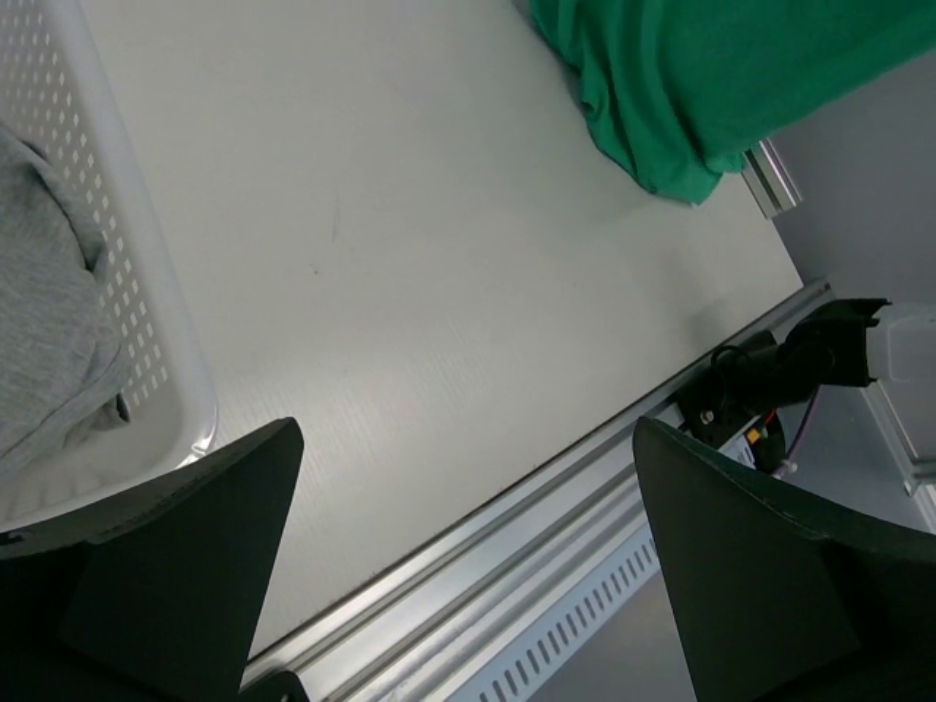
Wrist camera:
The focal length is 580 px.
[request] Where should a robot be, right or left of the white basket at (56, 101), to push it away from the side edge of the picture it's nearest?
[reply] left
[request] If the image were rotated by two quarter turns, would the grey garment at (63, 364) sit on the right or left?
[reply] right
